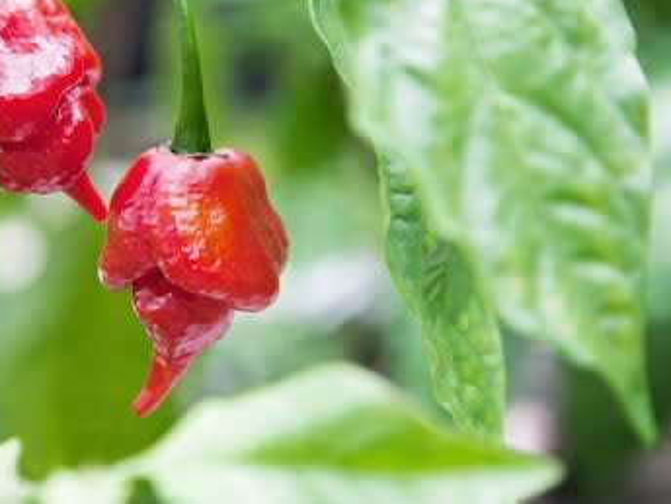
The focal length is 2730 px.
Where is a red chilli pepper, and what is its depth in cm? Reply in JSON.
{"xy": [192, 252], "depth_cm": 56.0}
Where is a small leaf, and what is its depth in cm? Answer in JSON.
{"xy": [445, 311], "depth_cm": 53.2}
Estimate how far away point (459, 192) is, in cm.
44.8
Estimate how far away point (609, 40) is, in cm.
47.4
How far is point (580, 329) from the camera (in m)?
0.445
